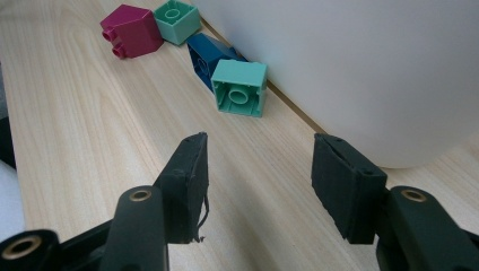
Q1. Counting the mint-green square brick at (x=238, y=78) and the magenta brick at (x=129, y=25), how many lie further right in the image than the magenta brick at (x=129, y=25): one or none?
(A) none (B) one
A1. (B)

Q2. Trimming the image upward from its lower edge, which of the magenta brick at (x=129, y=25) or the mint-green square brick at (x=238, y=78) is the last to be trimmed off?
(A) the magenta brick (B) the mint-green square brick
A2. (A)

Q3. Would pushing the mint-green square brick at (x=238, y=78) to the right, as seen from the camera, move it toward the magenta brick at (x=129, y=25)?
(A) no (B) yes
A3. (A)

